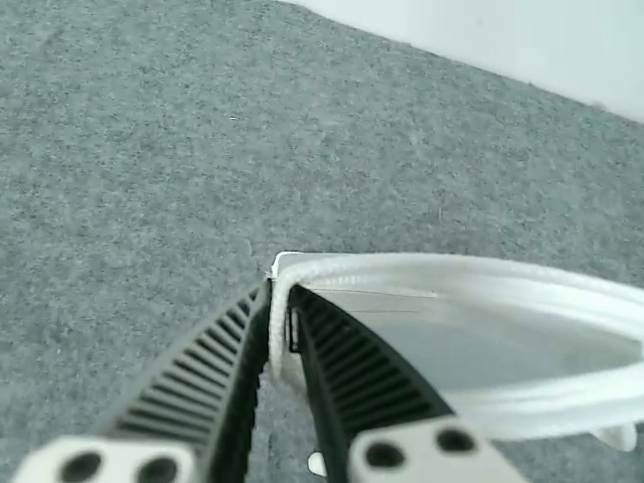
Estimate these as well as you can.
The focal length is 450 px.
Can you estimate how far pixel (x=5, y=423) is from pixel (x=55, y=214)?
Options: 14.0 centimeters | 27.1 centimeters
14.0 centimeters
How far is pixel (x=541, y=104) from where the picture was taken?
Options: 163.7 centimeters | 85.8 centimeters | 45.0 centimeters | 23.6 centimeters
45.0 centimeters
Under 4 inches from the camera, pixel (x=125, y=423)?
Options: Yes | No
Yes
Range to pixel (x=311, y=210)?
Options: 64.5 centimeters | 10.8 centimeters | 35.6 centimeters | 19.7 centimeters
35.6 centimeters
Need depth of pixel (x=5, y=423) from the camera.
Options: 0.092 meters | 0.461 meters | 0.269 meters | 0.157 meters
0.269 meters
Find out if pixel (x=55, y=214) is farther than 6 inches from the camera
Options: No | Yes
Yes
